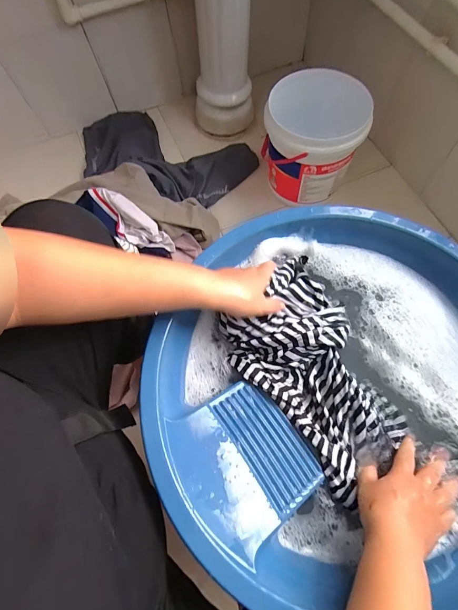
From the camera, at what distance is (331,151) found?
774mm

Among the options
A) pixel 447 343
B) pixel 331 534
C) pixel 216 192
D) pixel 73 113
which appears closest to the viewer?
pixel 331 534

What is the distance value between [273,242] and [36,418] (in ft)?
1.213

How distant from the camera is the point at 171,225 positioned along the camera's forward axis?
0.880 m

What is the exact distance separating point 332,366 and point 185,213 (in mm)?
635

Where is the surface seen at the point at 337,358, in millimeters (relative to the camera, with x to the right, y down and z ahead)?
(147, 73, 438)

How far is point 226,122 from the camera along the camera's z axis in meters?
1.106

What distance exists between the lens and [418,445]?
0.415 meters

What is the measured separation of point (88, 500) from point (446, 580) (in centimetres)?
36.5

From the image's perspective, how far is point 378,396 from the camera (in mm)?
441

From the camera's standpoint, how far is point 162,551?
0.360 meters

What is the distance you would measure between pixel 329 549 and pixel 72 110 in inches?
57.11

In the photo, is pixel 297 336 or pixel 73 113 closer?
pixel 297 336

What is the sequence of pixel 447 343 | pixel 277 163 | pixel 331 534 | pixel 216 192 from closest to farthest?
pixel 331 534
pixel 447 343
pixel 277 163
pixel 216 192

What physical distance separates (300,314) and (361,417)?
0.157 m

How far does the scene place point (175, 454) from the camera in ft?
1.193

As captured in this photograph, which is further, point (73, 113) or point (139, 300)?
point (73, 113)

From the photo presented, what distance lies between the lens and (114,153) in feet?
3.639

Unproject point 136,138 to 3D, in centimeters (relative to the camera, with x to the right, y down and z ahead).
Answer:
(-31.1, -56.5, 109.8)

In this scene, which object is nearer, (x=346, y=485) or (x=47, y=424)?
(x=47, y=424)

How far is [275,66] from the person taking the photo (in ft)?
3.786

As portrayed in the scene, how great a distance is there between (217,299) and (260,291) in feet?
0.241

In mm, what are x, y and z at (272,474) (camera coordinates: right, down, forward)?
(52, 201, 385)
